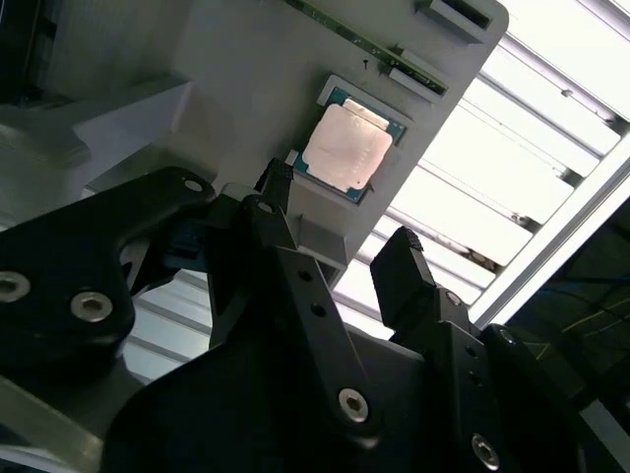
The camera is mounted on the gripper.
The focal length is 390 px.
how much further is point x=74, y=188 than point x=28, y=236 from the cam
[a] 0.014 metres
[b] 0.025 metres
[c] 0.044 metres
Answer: [c] 0.044 metres
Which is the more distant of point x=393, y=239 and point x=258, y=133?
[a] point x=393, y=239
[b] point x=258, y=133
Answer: [b] point x=258, y=133
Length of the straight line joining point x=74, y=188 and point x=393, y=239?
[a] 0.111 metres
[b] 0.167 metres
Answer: [a] 0.111 metres
